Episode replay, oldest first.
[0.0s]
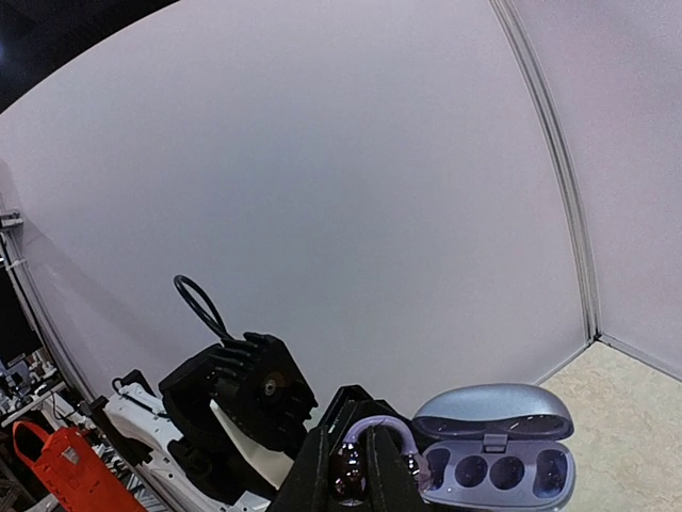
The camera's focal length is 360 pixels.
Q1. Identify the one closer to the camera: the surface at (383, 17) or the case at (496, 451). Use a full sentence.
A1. Between the surface at (383, 17) and the case at (496, 451), the one more in the foreground is the case at (496, 451).

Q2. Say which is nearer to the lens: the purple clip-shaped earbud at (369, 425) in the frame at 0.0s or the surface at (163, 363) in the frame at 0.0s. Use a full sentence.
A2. Out of the purple clip-shaped earbud at (369, 425) in the frame at 0.0s and the surface at (163, 363) in the frame at 0.0s, closest to the camera is the purple clip-shaped earbud at (369, 425) in the frame at 0.0s.

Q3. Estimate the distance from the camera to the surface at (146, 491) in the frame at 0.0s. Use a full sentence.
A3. Along the camera's viewing axis, the surface at (146, 491) in the frame at 0.0s is 75cm out.

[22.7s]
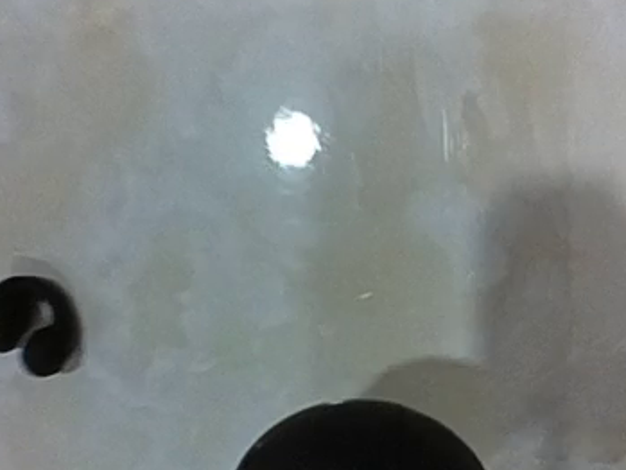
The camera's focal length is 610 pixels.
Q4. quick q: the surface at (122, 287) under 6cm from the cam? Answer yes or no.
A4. No.

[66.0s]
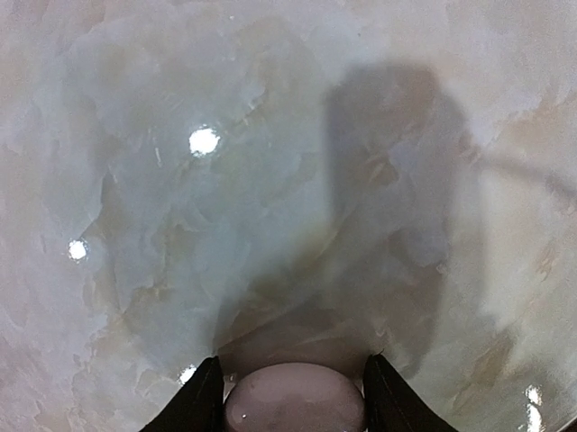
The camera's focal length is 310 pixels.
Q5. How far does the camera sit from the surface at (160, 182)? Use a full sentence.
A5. The z-distance from the camera to the surface at (160, 182) is 8cm.

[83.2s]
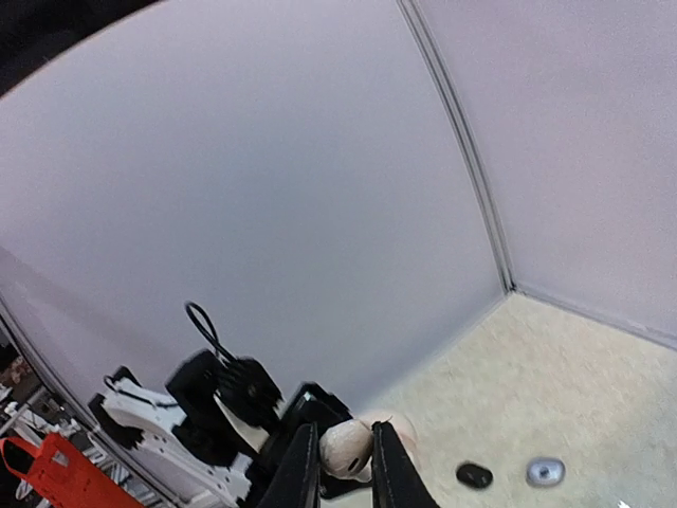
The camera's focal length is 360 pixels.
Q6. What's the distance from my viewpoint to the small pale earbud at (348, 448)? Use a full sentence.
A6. From where the picture was taken, the small pale earbud at (348, 448) is about 8cm away.

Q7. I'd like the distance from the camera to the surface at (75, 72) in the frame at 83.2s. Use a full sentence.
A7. The depth of the surface at (75, 72) in the frame at 83.2s is 46cm.

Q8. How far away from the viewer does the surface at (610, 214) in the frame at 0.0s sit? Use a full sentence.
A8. The distance between the lens and the surface at (610, 214) in the frame at 0.0s is 57cm.

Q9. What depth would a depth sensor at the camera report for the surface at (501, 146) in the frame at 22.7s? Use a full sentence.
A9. The camera sees the surface at (501, 146) in the frame at 22.7s at a depth of 13cm.

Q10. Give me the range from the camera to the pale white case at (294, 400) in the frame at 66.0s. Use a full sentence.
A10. The pale white case at (294, 400) in the frame at 66.0s is at a depth of 8cm.

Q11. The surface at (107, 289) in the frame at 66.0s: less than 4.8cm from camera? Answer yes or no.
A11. No.

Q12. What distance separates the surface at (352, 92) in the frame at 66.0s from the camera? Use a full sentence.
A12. Measured from the camera, the surface at (352, 92) in the frame at 66.0s is 7cm away.

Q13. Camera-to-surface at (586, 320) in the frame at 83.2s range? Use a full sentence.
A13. The scene depth at the surface at (586, 320) in the frame at 83.2s is 66cm.

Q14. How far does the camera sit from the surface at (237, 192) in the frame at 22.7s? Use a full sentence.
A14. From where the picture was taken, the surface at (237, 192) in the frame at 22.7s is about 14cm away.

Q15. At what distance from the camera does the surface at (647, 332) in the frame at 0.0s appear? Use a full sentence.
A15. The estimated depth of the surface at (647, 332) in the frame at 0.0s from the camera is 55cm.

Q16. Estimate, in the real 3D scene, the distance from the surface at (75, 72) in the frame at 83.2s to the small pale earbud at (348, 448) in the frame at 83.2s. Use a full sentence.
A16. The surface at (75, 72) in the frame at 83.2s and the small pale earbud at (348, 448) in the frame at 83.2s sit about 71cm from each other.

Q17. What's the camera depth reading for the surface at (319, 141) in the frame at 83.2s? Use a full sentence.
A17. Looking through the camera, the surface at (319, 141) in the frame at 83.2s is about 67cm away.

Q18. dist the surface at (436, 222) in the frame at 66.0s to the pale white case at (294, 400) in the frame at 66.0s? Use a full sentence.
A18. The straight-line distance between the surface at (436, 222) in the frame at 66.0s and the pale white case at (294, 400) in the frame at 66.0s is 7cm.

